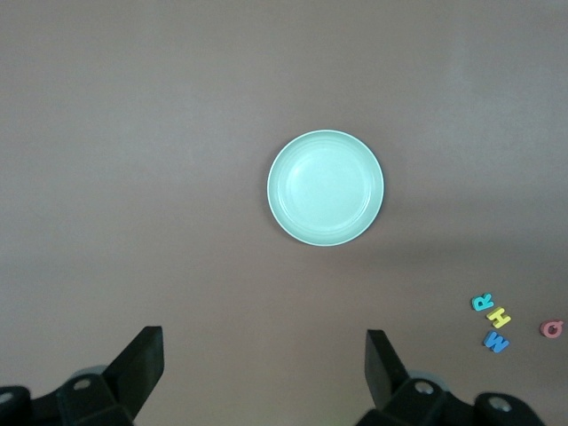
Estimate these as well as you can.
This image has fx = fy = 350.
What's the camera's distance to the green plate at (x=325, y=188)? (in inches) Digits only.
24.0
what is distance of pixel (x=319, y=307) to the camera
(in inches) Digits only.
25.5
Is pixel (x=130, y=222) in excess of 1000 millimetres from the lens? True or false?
False.
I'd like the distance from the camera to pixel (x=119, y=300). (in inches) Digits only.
25.9
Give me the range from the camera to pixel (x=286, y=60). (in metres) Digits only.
0.586
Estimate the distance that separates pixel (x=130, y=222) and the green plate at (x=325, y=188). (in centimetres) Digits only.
36.3
